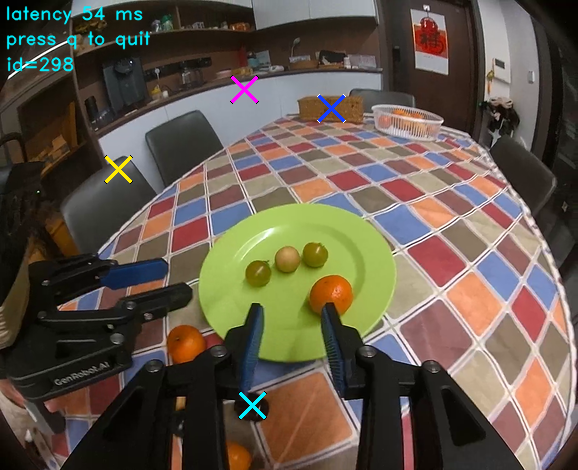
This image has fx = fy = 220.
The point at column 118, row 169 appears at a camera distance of 622 mm.
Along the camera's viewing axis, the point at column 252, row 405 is 138 mm out.
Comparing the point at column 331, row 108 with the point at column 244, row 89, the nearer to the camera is the point at column 331, row 108.
